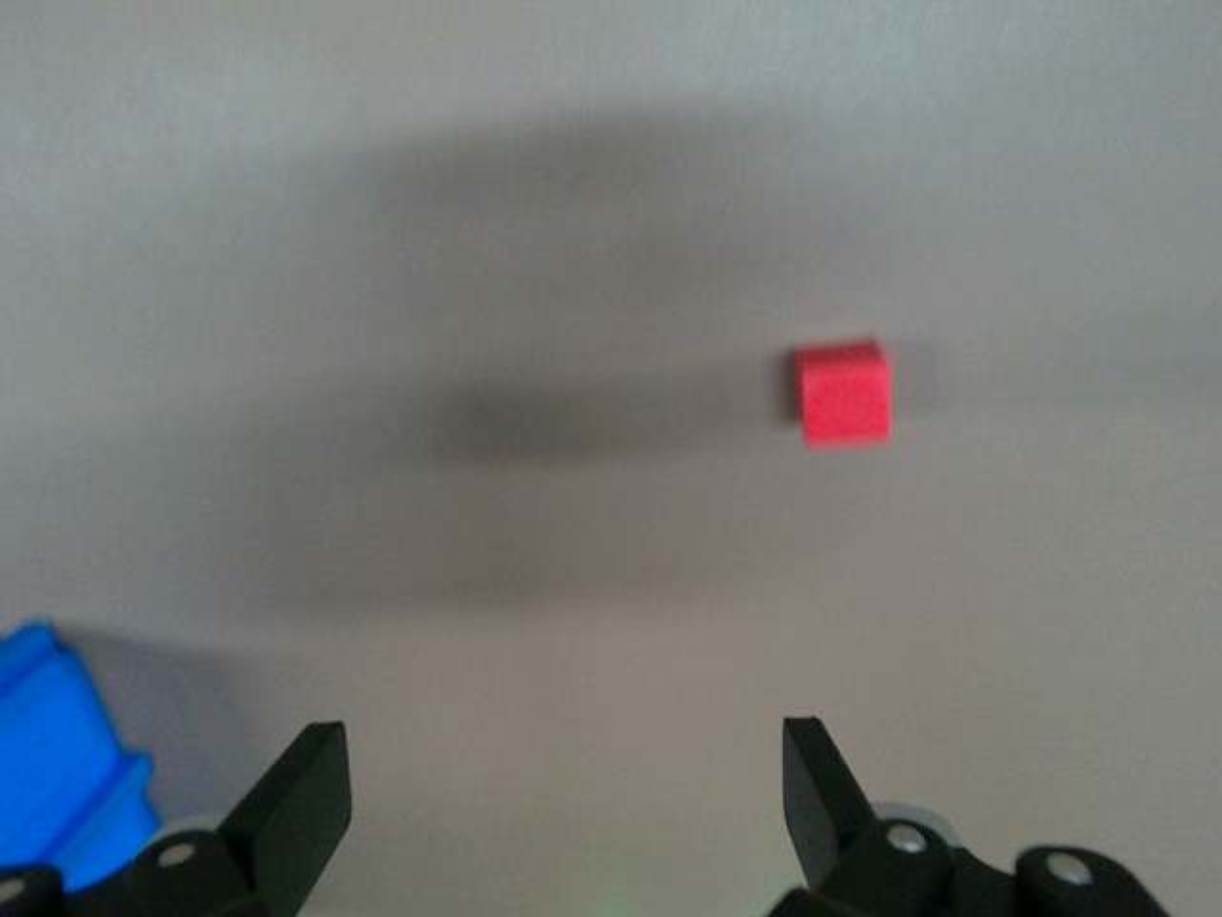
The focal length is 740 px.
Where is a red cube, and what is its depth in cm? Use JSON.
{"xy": [842, 377], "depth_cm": 30.9}
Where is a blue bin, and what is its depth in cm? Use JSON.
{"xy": [79, 816], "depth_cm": 47.5}
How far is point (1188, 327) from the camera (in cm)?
31.1
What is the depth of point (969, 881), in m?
0.100
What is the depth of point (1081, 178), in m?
0.291
